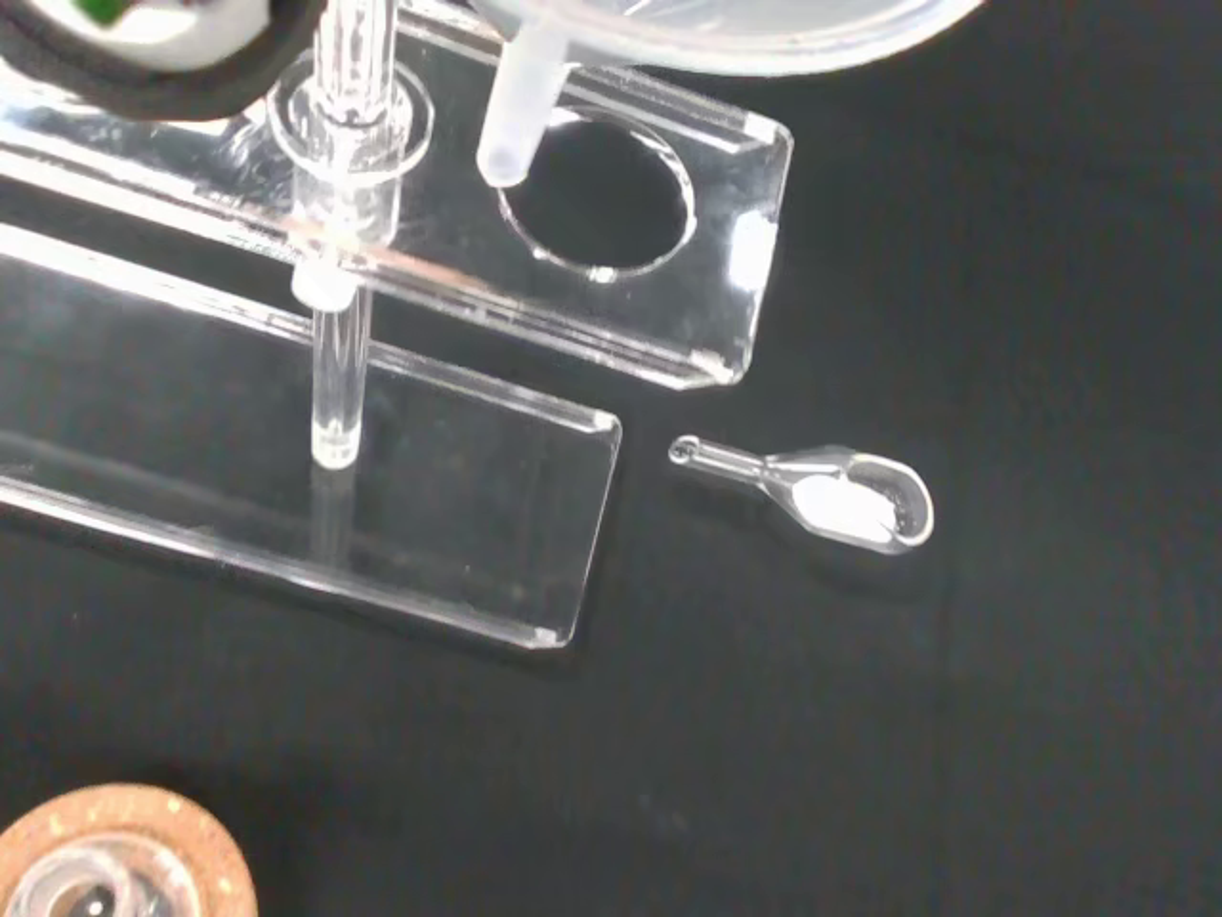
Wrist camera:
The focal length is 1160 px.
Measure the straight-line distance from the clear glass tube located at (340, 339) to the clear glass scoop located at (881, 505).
The distance of the clear glass tube located at (340, 339) from the clear glass scoop located at (881, 505) is about 220 mm.
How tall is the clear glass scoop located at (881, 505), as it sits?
As it sits, the clear glass scoop located at (881, 505) is 17 mm tall.
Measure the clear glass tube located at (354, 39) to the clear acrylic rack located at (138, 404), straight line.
In the real scene, the clear glass tube located at (354, 39) and the clear acrylic rack located at (138, 404) are separated by 199 mm, point to point.
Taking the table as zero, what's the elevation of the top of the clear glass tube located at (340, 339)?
The top of the clear glass tube located at (340, 339) is 78 mm above the table.
